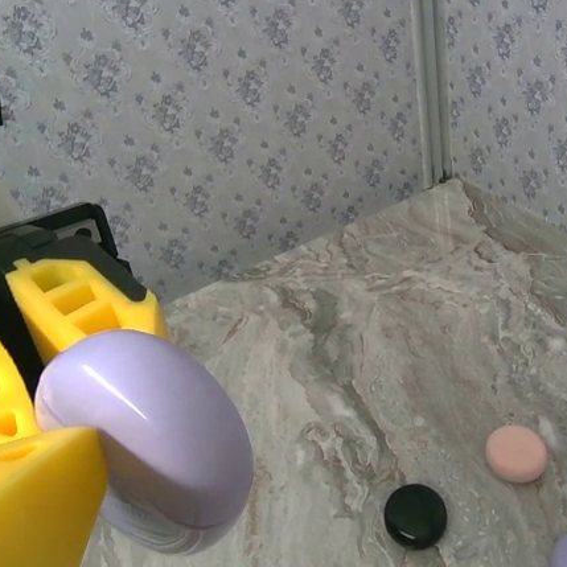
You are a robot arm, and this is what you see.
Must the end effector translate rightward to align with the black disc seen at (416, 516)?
Yes
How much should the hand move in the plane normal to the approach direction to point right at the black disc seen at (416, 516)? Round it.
5 centimeters to the right / 28 centimeters down
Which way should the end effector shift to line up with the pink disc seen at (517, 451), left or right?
Right
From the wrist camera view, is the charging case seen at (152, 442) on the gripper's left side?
Yes
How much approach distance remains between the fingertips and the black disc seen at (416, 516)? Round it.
20 centimeters
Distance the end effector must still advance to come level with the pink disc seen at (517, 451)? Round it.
24 centimeters
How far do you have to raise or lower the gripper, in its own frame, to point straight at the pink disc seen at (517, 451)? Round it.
26 centimeters down
